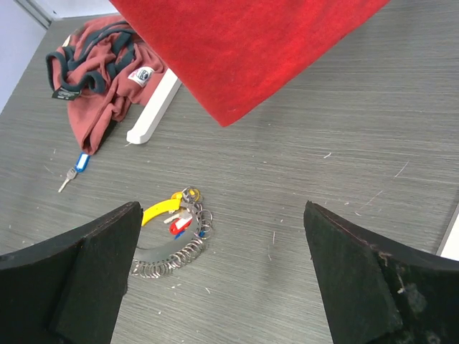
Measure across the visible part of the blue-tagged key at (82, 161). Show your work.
True size ≈ 3.7 cm
Endpoints: (77, 172), (86, 154)
Apparent size = √((86 - 77)² + (172 - 154)²) = 20 px
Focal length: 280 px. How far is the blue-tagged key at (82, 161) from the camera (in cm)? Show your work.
Depth = focal length × true size / apparent size = 280 × 3.7 / 20 = 51.8 cm
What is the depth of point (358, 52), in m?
0.434
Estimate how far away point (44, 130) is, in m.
0.607
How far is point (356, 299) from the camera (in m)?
0.091
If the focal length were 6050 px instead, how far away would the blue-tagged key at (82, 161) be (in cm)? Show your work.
Depth = focal length × true size / apparent size = 6050 × 3.7 / 20 = 1119.2 cm
